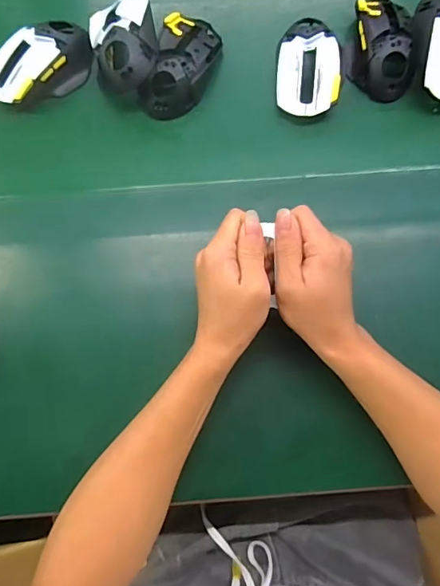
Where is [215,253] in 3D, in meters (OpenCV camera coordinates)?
(-0.004, -0.031, 0.362)

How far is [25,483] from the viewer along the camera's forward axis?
0.413m

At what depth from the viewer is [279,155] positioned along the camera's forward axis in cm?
47.4

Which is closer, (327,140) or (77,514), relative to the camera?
(77,514)

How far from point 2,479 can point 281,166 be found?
409 millimetres

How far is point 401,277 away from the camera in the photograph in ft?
1.438

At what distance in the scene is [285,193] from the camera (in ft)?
1.531

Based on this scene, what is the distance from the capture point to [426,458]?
364 millimetres

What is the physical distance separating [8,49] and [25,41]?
0.021m

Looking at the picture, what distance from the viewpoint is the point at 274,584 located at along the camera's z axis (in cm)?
49.0

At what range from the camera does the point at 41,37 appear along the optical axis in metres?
0.462

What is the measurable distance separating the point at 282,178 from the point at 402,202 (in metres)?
0.124

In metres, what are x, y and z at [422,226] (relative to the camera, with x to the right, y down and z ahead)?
(0.199, -0.065, 0.447)

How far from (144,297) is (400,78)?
34.6 cm

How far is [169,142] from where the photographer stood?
481 mm

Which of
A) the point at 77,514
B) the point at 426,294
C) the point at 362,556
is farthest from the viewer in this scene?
the point at 362,556

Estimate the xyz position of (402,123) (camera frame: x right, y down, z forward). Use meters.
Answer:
(0.192, -0.179, 0.479)

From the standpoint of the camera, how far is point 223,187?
46.9 cm

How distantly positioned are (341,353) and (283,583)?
0.956ft

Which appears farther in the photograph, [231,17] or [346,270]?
[231,17]

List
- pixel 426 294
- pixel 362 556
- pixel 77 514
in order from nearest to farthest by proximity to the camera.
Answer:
pixel 77 514 < pixel 426 294 < pixel 362 556

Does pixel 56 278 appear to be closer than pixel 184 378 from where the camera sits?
No

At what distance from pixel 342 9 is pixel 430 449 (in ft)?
1.524
